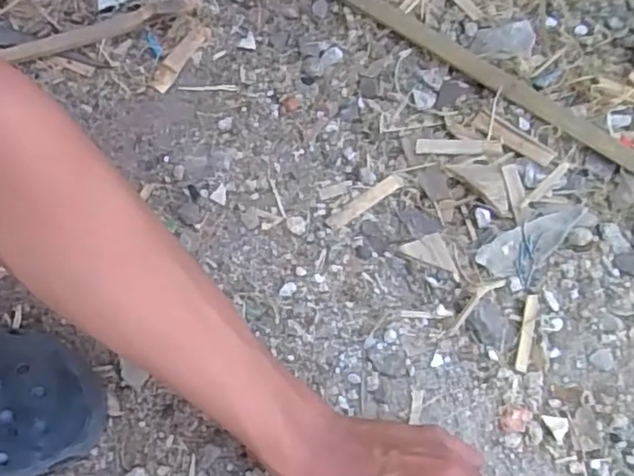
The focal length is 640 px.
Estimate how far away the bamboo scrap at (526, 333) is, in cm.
48.6
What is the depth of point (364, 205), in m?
0.54
